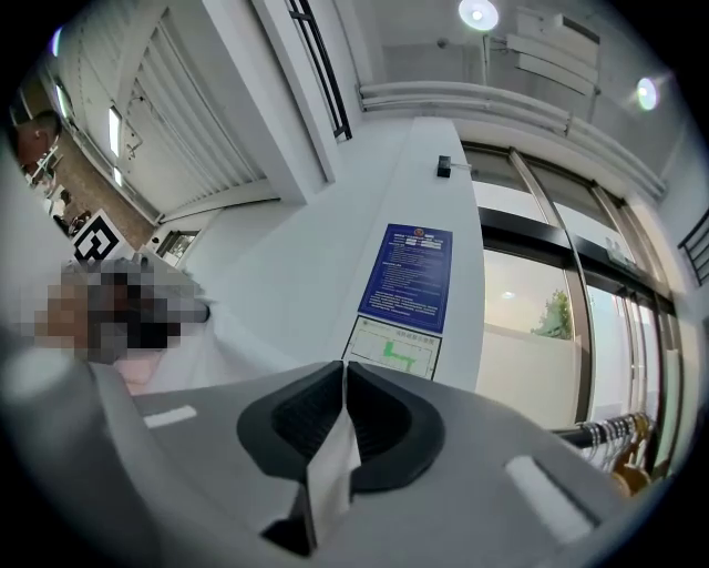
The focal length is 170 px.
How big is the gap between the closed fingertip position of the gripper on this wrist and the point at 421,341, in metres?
0.474

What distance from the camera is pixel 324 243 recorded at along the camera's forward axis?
0.829m

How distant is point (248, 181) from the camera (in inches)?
54.59

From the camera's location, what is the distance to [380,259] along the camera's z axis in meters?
0.686

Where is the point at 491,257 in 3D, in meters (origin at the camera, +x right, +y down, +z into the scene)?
(0.921, -0.155, 0.912)

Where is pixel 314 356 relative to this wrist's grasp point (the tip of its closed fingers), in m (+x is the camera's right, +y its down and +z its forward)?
(-0.127, 0.215, 0.452)

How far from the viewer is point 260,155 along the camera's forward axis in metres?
0.816

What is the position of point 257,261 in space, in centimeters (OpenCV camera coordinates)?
(-55.7, -11.9, 91.0)

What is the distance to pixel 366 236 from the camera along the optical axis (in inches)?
30.47

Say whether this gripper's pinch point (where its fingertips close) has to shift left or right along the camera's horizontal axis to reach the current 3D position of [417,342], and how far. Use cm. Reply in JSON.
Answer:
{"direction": "right", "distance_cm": 21.6}

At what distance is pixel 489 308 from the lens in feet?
2.542

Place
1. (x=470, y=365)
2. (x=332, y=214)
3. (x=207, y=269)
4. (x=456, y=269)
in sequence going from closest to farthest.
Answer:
(x=470, y=365), (x=456, y=269), (x=332, y=214), (x=207, y=269)

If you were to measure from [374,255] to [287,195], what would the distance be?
2.727ft

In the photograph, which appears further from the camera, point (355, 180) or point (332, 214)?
point (355, 180)

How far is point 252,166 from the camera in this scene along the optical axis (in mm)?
1228

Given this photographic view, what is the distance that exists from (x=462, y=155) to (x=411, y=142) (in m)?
0.507

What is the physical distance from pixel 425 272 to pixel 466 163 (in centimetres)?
101.9

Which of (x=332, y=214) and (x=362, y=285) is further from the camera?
(x=332, y=214)

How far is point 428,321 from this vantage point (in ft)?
1.707

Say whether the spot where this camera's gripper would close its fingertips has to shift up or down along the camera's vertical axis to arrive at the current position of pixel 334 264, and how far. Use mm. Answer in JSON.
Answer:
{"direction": "up", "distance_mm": 128}

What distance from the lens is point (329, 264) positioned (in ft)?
2.458

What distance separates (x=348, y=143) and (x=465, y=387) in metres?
2.218

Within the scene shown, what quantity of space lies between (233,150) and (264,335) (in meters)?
1.599

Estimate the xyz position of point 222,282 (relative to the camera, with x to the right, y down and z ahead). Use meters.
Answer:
(-0.835, 0.006, 0.922)

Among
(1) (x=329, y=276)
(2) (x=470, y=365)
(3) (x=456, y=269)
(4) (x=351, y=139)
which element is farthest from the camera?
(4) (x=351, y=139)

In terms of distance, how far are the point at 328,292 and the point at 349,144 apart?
5.727ft

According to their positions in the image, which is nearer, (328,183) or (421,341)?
(421,341)
